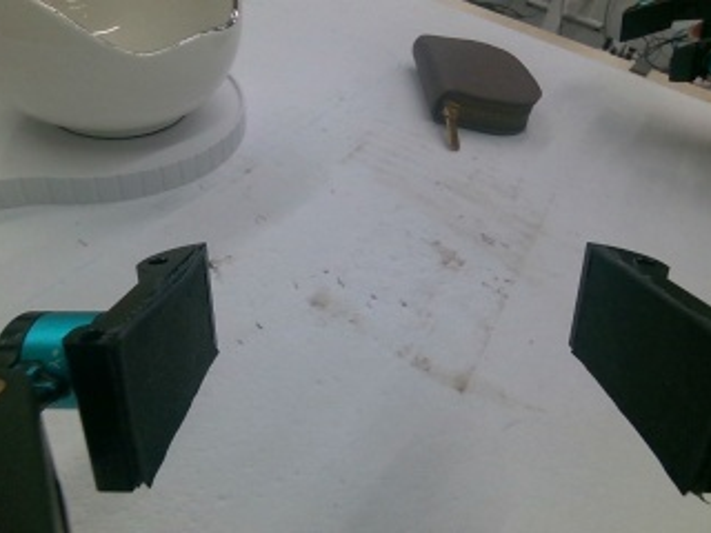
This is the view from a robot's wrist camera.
### Tell me the distance between the spot at x=134, y=509 and the spot at x=5, y=52. Give it in m. Answer in JSON.
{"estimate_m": 0.180}

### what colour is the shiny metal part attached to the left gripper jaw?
teal blue

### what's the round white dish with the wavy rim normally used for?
holding or serving food

### Distance of the bowl at x=92, y=56 from the lens in m? Answer in JSON.
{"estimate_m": 0.192}

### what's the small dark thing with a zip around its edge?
it looks like a small zip-up pouch or coin purse.

